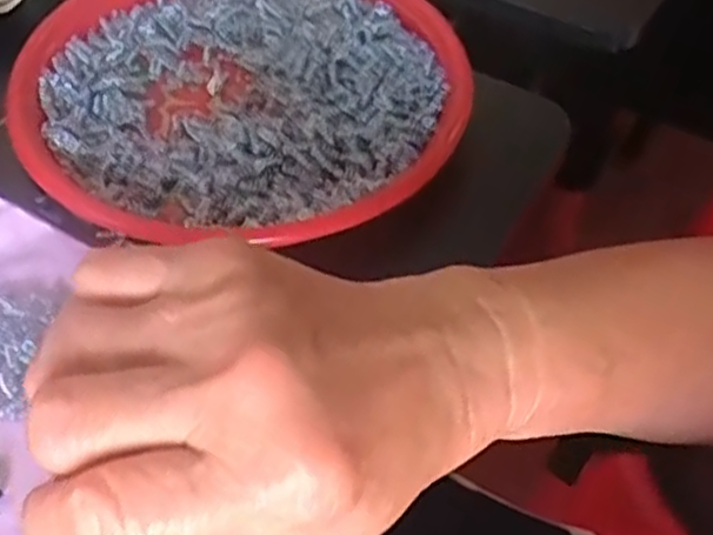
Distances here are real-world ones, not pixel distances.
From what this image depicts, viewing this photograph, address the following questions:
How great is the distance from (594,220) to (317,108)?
93.9cm

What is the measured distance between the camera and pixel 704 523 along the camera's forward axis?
0.585 meters

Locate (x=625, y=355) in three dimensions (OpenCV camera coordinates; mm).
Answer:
(88, 29, 280)

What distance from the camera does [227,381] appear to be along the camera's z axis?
189 millimetres

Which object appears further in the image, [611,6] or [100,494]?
[611,6]

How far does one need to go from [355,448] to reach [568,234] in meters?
1.192

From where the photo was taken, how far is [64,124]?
0.444 meters

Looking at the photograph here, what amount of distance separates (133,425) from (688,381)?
0.199m

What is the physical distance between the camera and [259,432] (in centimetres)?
18.4

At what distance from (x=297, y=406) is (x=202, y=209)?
0.239 meters

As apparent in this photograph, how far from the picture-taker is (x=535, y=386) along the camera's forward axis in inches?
10.00

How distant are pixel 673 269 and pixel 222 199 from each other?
0.208 m

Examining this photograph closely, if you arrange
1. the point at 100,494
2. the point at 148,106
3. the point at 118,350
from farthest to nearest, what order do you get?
the point at 148,106
the point at 118,350
the point at 100,494

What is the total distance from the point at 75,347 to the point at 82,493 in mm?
41

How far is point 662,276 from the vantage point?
321mm

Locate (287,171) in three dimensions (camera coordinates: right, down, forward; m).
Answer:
(-0.035, -0.049, 0.432)

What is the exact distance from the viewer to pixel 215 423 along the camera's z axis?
0.188 meters

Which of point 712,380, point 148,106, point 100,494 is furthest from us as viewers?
point 148,106

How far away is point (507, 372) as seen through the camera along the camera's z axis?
248 millimetres

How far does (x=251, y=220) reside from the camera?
402 millimetres

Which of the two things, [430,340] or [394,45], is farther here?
[394,45]

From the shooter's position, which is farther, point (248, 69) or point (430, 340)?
point (248, 69)

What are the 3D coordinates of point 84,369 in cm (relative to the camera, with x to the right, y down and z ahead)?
(-6.7, 2.5, 20.7)
